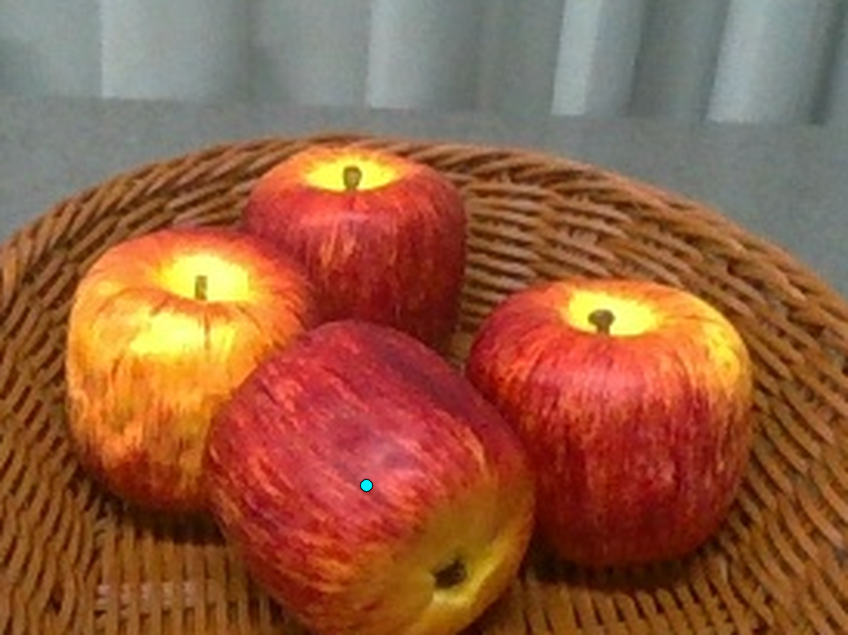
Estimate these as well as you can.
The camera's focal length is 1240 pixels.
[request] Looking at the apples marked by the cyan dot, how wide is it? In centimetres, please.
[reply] 7.4
